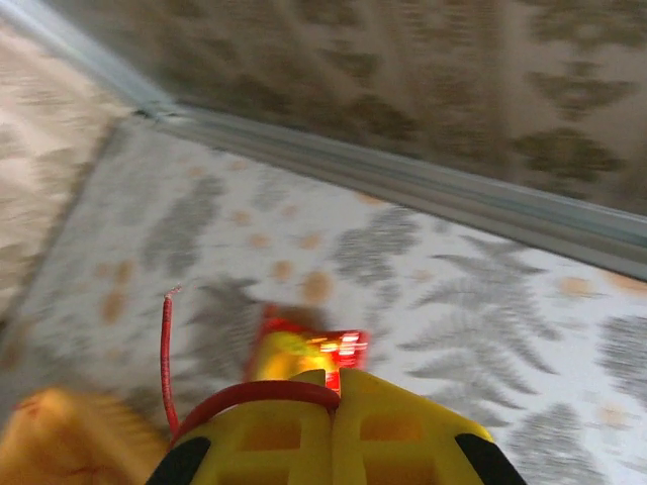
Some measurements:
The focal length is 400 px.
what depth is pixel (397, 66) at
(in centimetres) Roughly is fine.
25 cm.
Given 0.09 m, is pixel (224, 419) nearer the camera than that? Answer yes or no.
Yes.
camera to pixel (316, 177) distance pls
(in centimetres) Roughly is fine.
37 cm.
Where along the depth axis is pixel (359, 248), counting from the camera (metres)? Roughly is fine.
0.33 m.
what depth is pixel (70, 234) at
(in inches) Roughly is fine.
20 in.
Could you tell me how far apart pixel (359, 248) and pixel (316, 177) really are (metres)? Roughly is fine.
0.09 m.
